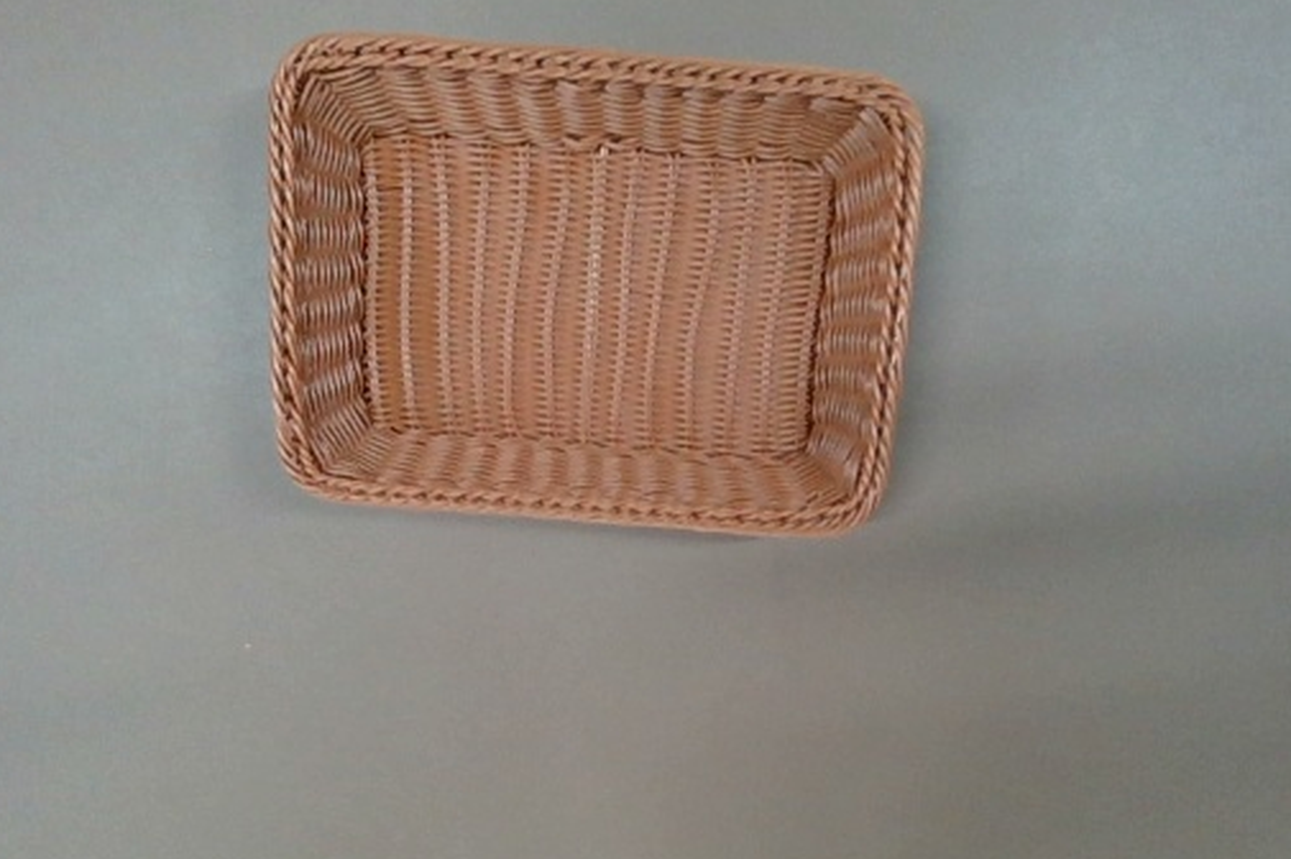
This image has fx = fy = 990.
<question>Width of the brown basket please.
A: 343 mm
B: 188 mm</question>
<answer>A</answer>
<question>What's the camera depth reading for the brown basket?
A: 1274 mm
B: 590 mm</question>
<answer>B</answer>
